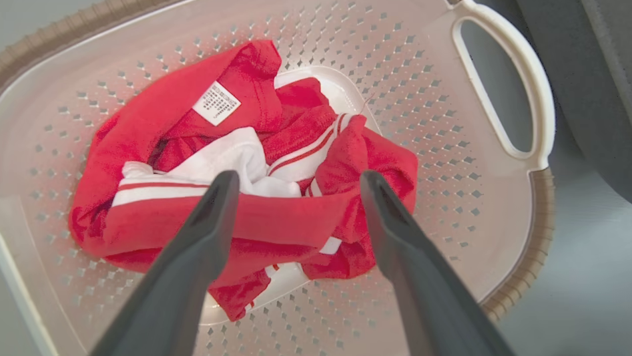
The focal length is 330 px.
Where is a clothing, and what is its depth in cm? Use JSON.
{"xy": [133, 202], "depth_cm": 18.7}
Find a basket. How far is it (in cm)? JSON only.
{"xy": [362, 5], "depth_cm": 24.0}
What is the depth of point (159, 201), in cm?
18.7
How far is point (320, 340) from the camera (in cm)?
20.9
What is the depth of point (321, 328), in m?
0.219
